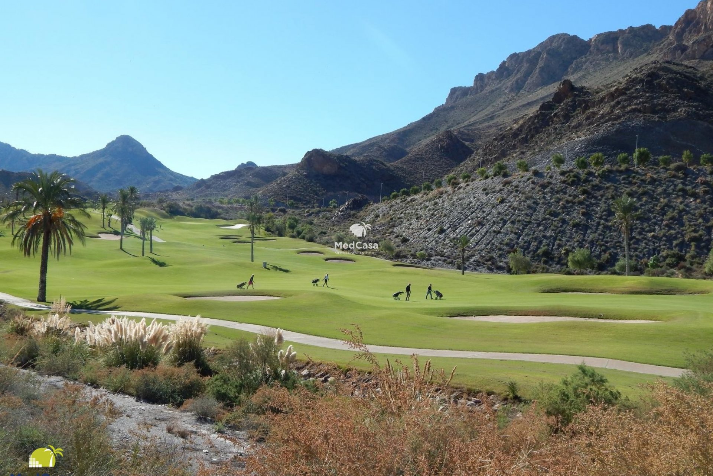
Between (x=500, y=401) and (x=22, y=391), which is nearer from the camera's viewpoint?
(x=22, y=391)

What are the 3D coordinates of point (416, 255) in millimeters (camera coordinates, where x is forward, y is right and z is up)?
(77000, 8890, -2560)

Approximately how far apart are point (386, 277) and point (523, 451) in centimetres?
4764

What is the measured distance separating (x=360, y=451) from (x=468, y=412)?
256 cm

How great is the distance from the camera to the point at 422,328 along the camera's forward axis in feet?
72.3

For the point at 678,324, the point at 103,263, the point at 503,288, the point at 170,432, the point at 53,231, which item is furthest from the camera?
the point at 103,263

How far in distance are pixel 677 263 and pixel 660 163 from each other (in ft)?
72.8

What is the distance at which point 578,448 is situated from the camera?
5.39 meters

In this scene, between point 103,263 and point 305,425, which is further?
point 103,263

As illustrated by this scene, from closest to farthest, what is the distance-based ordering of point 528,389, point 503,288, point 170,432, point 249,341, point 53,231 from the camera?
point 170,432, point 528,389, point 249,341, point 53,231, point 503,288

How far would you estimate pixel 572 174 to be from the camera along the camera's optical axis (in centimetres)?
7750

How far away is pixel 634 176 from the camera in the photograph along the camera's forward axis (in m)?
74.1

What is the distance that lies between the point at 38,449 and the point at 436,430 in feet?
17.2

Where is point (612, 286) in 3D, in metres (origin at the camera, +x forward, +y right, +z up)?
(36.47, 17.95, -3.40)

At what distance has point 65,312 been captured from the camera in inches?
897

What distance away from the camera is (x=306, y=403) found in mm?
7051

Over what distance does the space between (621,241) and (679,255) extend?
6.63 m

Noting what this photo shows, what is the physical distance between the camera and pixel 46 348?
14688mm

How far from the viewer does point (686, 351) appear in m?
16.4

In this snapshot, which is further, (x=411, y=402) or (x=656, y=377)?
(x=656, y=377)

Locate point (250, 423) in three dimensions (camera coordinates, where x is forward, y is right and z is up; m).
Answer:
(10.55, -2.16, -3.77)

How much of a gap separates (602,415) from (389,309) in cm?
2142

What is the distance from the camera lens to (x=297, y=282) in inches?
1881
